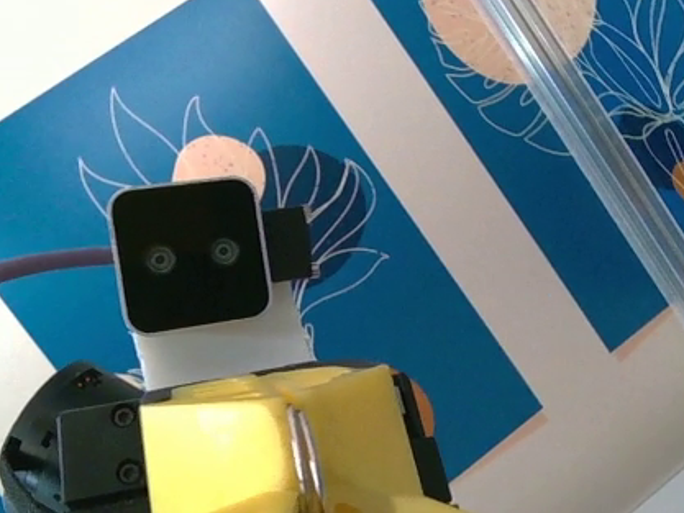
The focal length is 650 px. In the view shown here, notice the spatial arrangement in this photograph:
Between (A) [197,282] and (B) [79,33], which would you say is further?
(B) [79,33]

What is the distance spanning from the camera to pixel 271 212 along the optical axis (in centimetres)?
19.6

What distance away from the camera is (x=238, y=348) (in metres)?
0.18

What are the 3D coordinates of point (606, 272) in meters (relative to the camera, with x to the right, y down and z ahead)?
(0.320, 0.020, 0.782)

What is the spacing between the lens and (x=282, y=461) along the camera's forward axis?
0.307ft

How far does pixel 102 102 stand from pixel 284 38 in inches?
8.30

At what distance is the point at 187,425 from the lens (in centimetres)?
10.8

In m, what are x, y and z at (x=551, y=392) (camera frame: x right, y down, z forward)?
(0.251, 0.163, 0.762)

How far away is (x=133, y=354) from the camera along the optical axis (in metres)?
0.69

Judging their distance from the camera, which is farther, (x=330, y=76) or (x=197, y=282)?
(x=330, y=76)

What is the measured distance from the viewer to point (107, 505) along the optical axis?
159 millimetres

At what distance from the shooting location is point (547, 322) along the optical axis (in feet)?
2.51

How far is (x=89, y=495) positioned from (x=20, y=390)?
0.58 m

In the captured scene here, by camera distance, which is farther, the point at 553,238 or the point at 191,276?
the point at 553,238

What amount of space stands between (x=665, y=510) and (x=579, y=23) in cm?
52.8

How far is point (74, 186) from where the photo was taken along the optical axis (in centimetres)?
68.7

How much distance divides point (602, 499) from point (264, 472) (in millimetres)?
789
